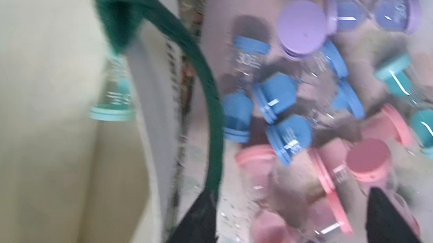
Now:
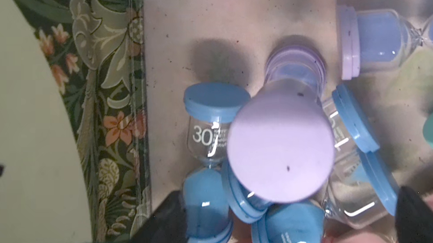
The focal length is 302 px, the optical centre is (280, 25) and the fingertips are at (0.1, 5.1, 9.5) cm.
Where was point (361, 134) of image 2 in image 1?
[339, 62]
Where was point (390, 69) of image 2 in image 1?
[353, 29]
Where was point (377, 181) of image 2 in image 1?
[348, 94]
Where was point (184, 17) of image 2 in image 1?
[231, 1]
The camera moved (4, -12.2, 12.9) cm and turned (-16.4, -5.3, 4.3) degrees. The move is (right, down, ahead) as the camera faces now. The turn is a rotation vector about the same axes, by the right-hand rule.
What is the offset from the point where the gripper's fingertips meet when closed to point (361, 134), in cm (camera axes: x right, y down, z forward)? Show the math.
Same point in image 1: (339, 62)
Lens distortion: small
Without the rotation = (339, 62) rotated by (16.4, 5.3, -4.3) degrees = (369, -31)
Shift in y = -31 - 134 = -165 px
Pixels from centre = -31 - 25 = -56 px
Depth = (focal length × move down - pixels from centre × move ahead) / shift = (302 × (-12.2) - (-56) × 12.9) / (-165) = (-3684.4 - (-722.4)) / (-165) = -2962 / (-165) = 18.0 cm
Right of the camera ≈ 4.8 cm
Down from the camera ≈ 6.0 cm
From the fingertips = (right, down, depth) - fingertips = (4.8, 6.0, 18.0) - (0.1, 5.1, 9.5) = (4.7, 0.9, 8.5) cm
Is that point where the fingertips would close? no
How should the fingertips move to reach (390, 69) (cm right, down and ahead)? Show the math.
Same point in image 1: (353, 29)
Lens distortion: small
Without the rotation = (353, 29) rotated by (16.4, 5.3, -4.3) degrees = (384, -68)
Shift in y = -68 - 69 = -137 px
Pixels from centre = -68 - 25 = -93 px
Depth = (focal length × move down - pixels from centre × move ahead) / shift = (302 × (-12.2) - (-93) × 12.9) / (-137) = (-3684.4 - (-1199.7)) / (-137) = -2484.7 / (-137) = 18.1 cm
Right of the camera = (x - centre x) × depth / focal length = (390 - 280) × 18.1 / 302 = 6.6 cm
Down from the camera = (y - centre y) × depth / focal length = (69 - 25) × 18.1 / 302 = 2.6 cm
From the fingertips = (right, down, depth) - fingertips = (6.6, 2.6, 18.1) - (0.1, 5.1, 9.5) = (6.5, -2.5, 8.6) cm
Is that point where the fingertips would close? no
